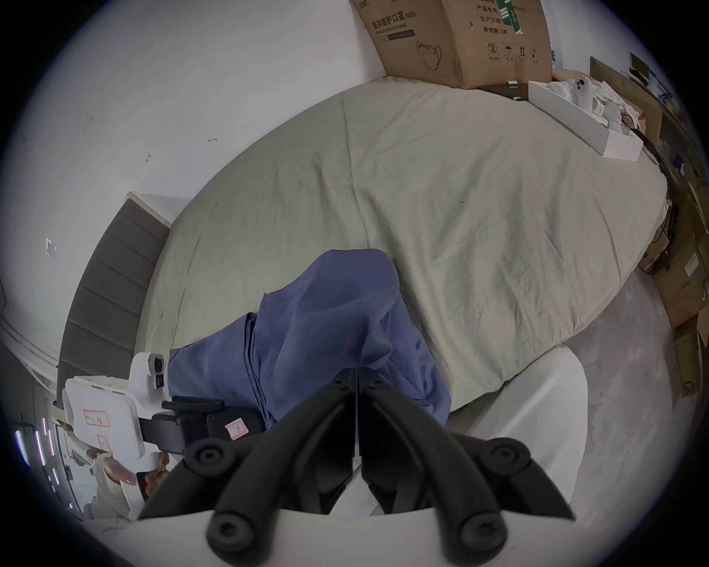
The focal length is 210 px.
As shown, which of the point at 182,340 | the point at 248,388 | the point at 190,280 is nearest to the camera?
the point at 248,388

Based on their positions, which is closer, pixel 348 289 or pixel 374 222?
pixel 348 289

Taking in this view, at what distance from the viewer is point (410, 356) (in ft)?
0.481

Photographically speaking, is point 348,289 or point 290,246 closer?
point 348,289

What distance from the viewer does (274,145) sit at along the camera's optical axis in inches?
23.98

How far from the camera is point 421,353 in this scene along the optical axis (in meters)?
0.154

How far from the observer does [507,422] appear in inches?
4.56

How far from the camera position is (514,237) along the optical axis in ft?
0.596

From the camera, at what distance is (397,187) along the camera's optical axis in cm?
27.3

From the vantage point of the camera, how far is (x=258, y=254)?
1.080 ft

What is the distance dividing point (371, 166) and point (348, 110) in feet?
1.330

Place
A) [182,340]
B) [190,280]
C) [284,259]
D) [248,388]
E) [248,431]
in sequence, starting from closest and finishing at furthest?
1. [248,431]
2. [248,388]
3. [284,259]
4. [182,340]
5. [190,280]

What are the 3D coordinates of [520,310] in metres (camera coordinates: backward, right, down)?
(-0.154, 0.155, 0.024)

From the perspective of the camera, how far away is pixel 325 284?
184mm

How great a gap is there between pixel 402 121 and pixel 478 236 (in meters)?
0.351

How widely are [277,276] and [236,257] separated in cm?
14.1

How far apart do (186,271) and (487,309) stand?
0.650 m

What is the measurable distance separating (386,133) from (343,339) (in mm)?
415

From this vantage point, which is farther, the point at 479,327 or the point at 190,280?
the point at 190,280

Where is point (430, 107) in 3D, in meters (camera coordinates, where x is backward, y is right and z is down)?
(-0.366, 0.182, -0.423)

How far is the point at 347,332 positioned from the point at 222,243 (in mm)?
410

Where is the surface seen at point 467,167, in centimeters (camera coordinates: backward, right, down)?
(-24.6, 16.4, -16.9)

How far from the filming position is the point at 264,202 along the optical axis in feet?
1.331
